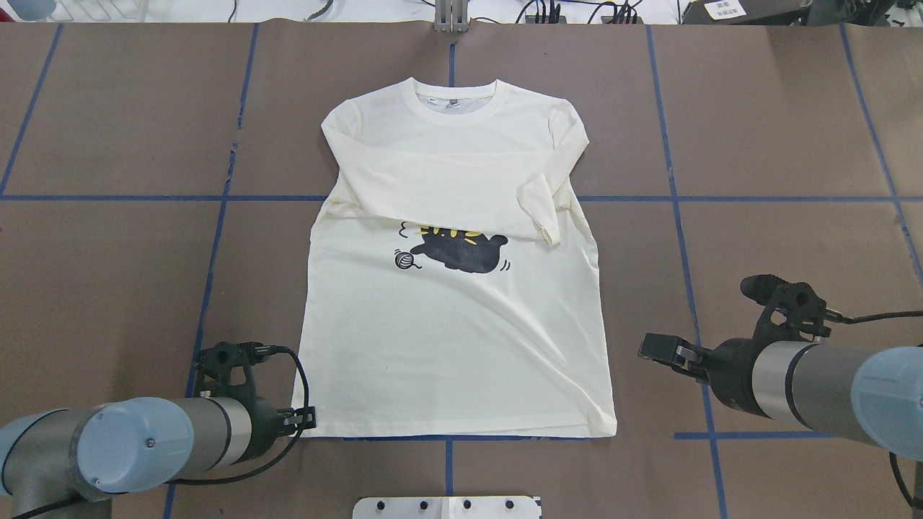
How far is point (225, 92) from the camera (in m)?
0.975
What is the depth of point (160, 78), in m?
0.983
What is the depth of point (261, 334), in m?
0.811
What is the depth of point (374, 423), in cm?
75.9
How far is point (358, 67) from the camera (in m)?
0.996
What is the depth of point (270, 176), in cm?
90.6
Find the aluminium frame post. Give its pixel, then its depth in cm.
(451, 16), 99.1 cm
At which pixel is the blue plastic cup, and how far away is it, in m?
(27, 10), 1.079 m
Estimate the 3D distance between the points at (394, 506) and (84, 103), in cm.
93.6
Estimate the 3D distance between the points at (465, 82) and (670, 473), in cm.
76.5
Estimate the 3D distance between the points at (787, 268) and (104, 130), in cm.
124.7
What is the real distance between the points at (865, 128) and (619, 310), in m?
0.626
